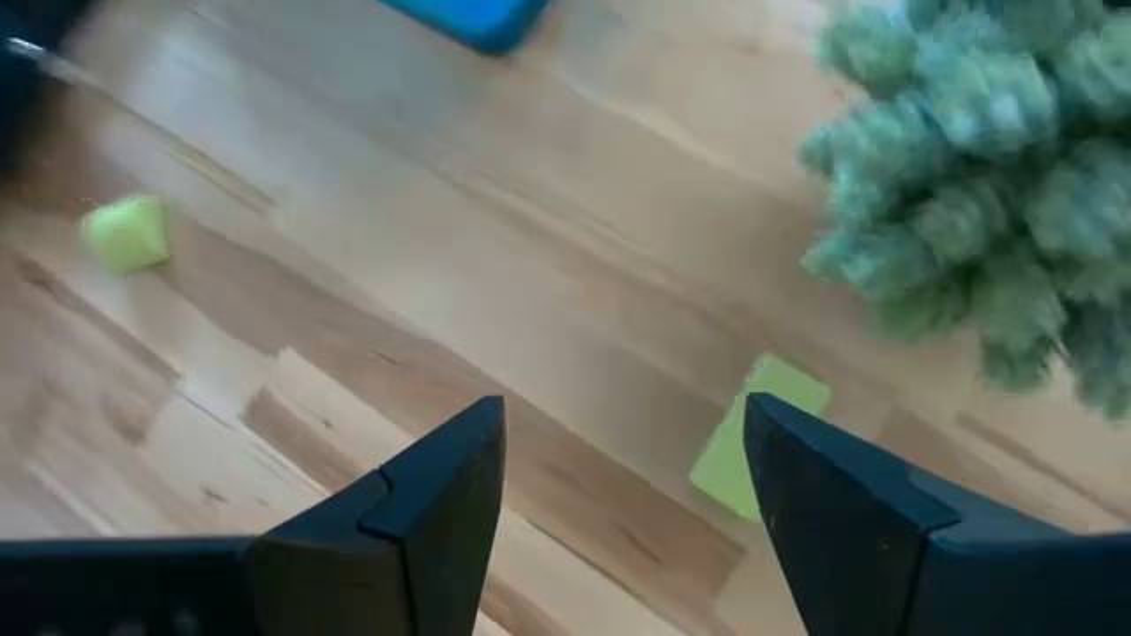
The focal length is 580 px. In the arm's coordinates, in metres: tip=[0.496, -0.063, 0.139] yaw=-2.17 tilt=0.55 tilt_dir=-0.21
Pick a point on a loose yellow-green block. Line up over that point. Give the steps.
Loose yellow-green block: pixel (725, 463)
Going straight down, the gripper lands at: (676, 408)
Error right in the image: about 0.020 m
Error up in the image: about -0.022 m
Image right, in the arm's axes = (cos(yaw), sin(yaw)) = (cos(-2.17), sin(-2.17)) = (-0.564, -0.826)
Image up, in the arm's axes = (-sin(yaw), cos(yaw)) = (0.826, -0.564)
Move = error right * image right + error up * image up = 0.020 * (-0.564, -0.826) + (-0.022) * (0.826, -0.564) = (-0.029, -0.004) m
Goal = tip + move = (0.496, -0.063) + (-0.029, -0.004) = (0.467, -0.067) m
Distance to move = sqrt((-0.029)^2 + (-0.004)^2) = 0.029 m
Lined up before moving (within 0.02 m)? 0.029 >= 0.02, so no
